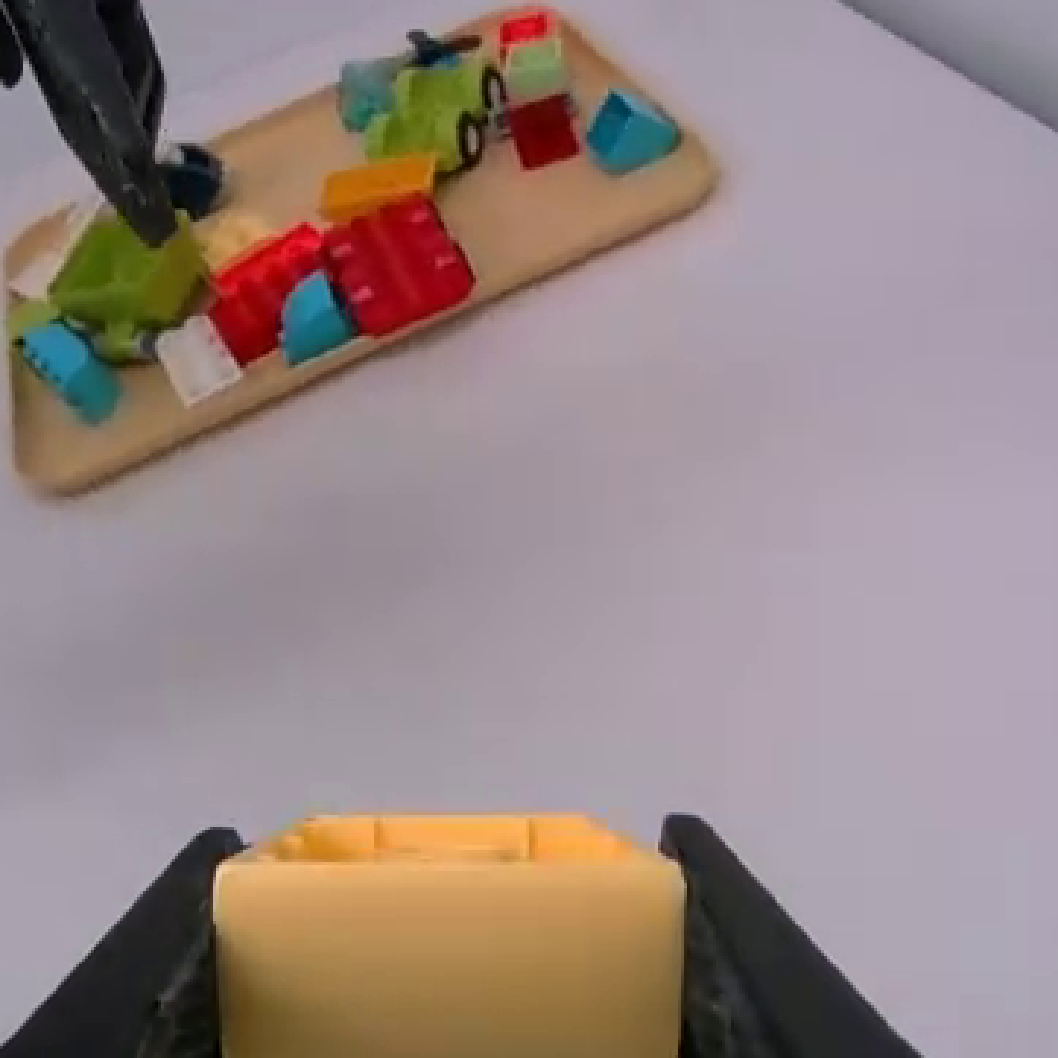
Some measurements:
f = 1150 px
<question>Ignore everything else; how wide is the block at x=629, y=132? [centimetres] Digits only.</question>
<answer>3.9</answer>
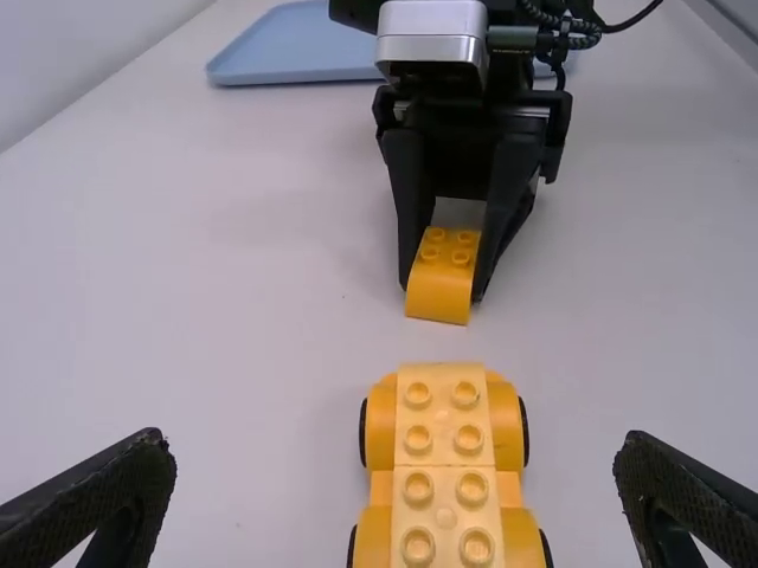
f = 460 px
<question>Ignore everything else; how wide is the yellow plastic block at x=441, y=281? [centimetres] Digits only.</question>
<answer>3.1</answer>
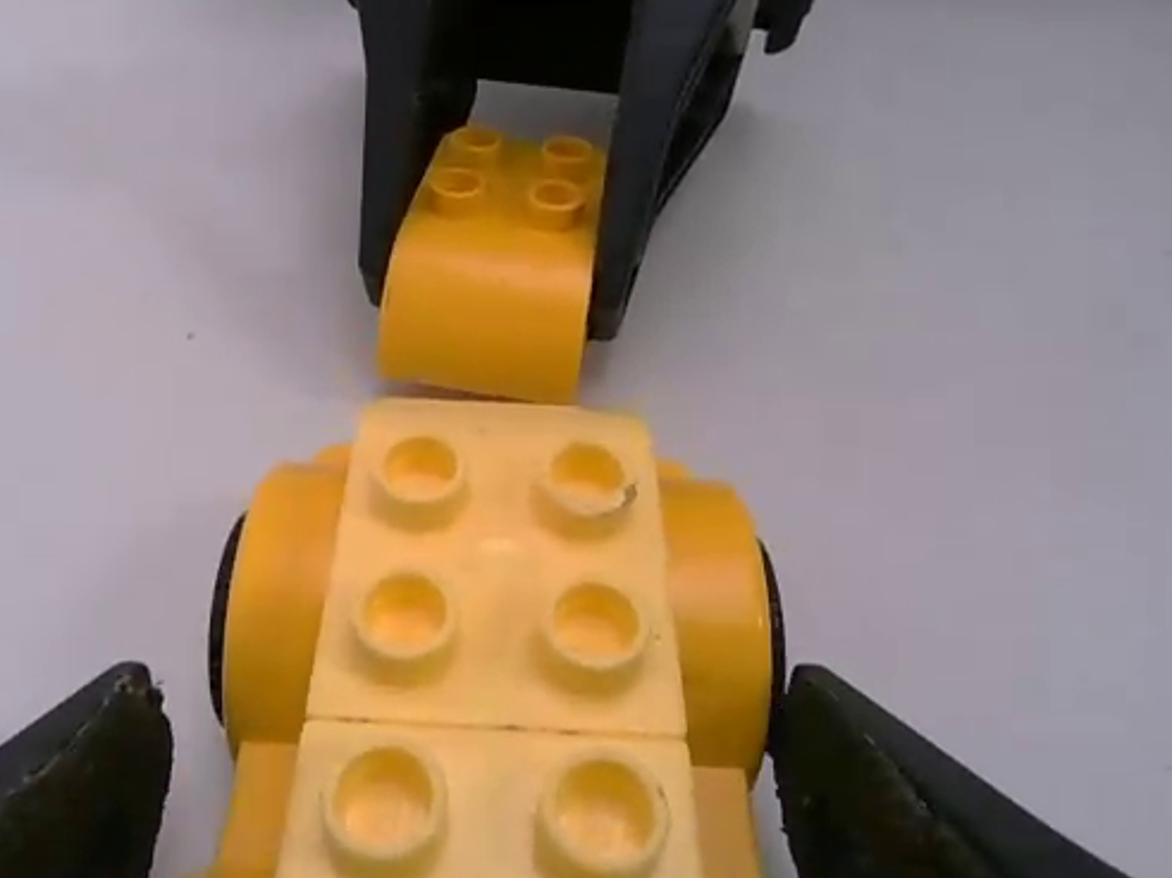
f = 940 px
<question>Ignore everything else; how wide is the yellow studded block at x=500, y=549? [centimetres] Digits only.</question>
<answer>3.1</answer>
